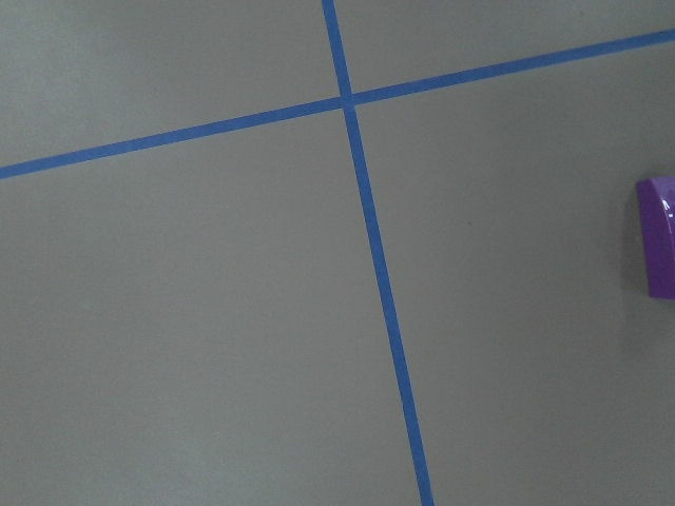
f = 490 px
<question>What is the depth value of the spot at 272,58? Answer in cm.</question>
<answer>41.6 centimetres</answer>
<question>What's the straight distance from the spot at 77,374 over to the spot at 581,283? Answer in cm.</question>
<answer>42.7 centimetres</answer>
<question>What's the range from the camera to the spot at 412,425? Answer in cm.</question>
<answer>40.2 centimetres</answer>
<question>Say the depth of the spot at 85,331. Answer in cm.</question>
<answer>41.6 centimetres</answer>
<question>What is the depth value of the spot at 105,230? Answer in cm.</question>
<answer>41.8 centimetres</answer>
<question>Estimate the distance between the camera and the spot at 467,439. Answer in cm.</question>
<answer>40.0 centimetres</answer>
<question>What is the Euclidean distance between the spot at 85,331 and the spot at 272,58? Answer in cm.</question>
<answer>28.1 centimetres</answer>
